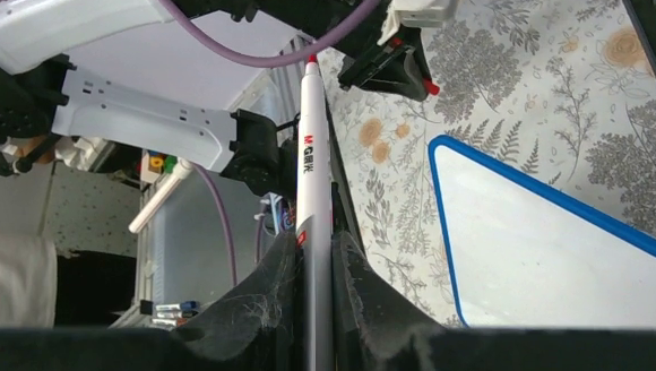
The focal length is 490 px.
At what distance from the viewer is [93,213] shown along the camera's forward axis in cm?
249.2

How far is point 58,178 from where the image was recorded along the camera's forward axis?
2.524 meters

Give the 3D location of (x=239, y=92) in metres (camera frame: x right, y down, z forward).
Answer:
(-0.174, -0.182, 0.952)

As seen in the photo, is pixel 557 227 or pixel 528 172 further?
pixel 528 172

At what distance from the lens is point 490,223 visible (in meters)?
0.310

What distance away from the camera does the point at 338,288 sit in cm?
10.5

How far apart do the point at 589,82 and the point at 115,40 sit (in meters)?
0.712

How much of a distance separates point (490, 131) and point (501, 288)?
218 millimetres

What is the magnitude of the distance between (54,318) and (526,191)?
1.323 meters

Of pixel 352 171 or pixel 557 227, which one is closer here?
pixel 557 227

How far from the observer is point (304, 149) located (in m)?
0.154

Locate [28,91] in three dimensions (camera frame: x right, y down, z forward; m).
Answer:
(-0.282, -0.089, 0.451)

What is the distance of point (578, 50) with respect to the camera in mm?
468

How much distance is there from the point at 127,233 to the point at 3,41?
2268mm

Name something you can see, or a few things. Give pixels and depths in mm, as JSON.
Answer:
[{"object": "board", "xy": [603, 281], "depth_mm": 246}]

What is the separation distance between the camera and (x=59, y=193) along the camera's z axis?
8.114 ft

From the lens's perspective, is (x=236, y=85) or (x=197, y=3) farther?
(x=236, y=85)

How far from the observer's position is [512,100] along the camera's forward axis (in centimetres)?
50.3
